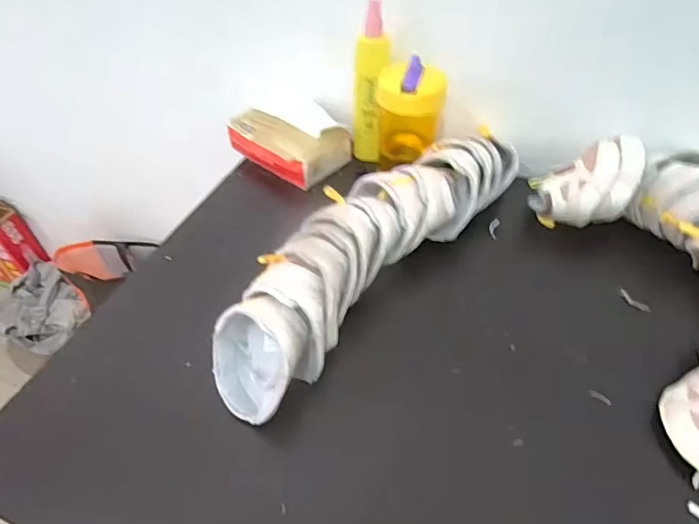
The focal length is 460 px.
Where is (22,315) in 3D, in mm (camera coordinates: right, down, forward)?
(-880, 143, 1226)

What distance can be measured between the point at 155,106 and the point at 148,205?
0.925ft

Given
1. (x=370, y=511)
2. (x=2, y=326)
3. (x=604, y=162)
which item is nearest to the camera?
(x=370, y=511)

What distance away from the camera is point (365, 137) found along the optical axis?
0.65 meters

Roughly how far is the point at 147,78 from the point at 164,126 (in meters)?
0.13

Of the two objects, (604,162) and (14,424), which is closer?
(14,424)

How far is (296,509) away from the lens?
1.173ft

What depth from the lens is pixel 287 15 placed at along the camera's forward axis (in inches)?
56.27

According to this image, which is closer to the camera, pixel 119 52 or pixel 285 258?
pixel 285 258

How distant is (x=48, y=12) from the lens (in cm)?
113.1

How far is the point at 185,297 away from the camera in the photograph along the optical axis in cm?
55.9

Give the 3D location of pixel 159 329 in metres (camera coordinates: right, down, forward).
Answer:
(-0.222, 0.079, 0.532)

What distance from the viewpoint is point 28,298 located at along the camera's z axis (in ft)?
4.08

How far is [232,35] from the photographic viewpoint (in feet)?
4.55

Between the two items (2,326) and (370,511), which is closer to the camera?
(370,511)

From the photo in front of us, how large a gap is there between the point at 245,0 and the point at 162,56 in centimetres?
30.5

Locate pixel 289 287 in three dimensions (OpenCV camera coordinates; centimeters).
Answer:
(-5.1, 2.2, 39.1)

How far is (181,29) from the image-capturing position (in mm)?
1312

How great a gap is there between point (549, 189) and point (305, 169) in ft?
1.01

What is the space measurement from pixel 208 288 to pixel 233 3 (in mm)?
1133

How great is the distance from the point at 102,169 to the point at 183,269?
0.87 m

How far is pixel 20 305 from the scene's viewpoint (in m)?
1.22

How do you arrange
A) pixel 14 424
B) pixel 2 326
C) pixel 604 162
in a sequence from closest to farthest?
pixel 14 424 → pixel 604 162 → pixel 2 326
